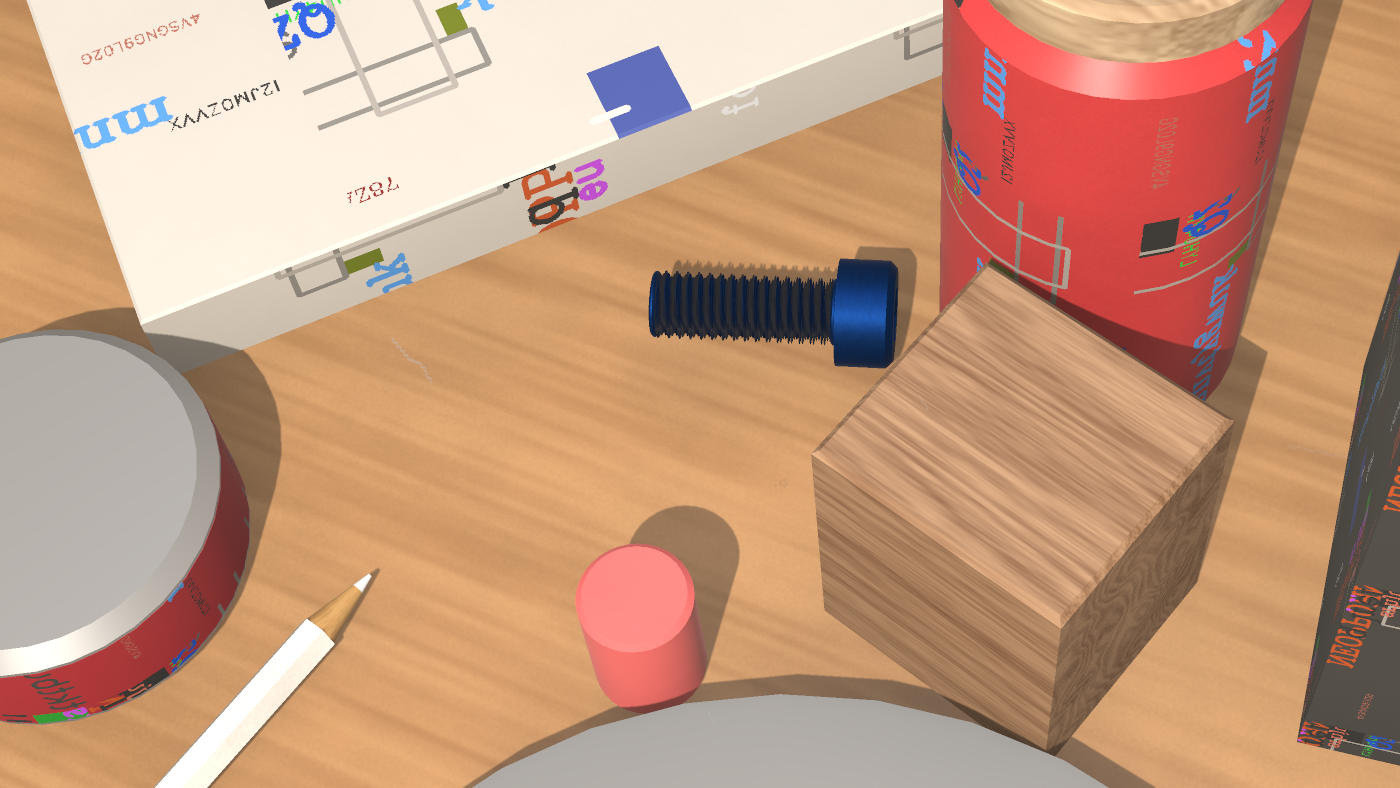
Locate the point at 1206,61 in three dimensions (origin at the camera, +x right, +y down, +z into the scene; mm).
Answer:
(89, -59, 416)

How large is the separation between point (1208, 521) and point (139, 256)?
0.251m

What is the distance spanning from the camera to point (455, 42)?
573mm

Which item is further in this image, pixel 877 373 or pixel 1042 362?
pixel 877 373

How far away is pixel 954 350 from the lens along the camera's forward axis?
46.2 cm

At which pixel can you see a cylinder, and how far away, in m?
(642,627), 0.481 m

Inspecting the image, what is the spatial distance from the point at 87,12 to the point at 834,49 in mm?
187

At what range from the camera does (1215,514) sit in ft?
1.713

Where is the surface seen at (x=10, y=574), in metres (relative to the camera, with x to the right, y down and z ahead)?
(-0.146, 0.038, 0.499)

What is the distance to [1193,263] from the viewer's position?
0.468 m

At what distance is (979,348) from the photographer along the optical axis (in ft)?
1.514

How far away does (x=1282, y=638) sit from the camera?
506mm

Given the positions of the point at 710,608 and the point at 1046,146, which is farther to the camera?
the point at 710,608

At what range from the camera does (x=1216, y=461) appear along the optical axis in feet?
1.502

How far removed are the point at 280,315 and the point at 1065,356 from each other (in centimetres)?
19.8

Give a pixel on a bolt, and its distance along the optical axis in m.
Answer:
(787, 310), 0.536 m

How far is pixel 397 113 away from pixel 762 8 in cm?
9.2

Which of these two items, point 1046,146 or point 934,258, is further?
point 934,258

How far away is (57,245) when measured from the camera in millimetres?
585
